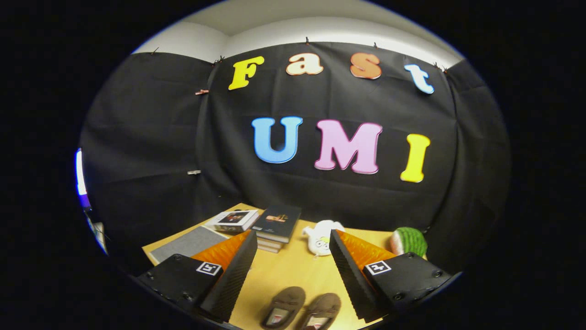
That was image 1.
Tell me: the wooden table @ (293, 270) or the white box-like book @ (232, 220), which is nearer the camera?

the wooden table

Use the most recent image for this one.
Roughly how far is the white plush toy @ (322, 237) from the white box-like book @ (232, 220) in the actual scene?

41.3cm

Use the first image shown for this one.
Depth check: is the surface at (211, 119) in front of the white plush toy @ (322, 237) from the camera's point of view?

nope

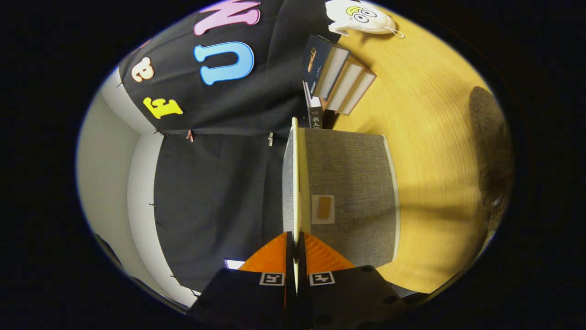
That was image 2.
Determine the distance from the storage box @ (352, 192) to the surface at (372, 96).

26.3cm

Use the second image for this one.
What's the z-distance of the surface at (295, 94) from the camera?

75.9cm

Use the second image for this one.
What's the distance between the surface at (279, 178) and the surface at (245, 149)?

38.4cm

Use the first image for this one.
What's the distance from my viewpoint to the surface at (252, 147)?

97.4cm

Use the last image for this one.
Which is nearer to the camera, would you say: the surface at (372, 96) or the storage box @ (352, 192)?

the storage box @ (352, 192)

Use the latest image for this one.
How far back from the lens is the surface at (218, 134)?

115.3cm

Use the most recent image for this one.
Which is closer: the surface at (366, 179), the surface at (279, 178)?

the surface at (366, 179)

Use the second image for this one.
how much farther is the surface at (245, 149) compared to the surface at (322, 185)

93.4cm

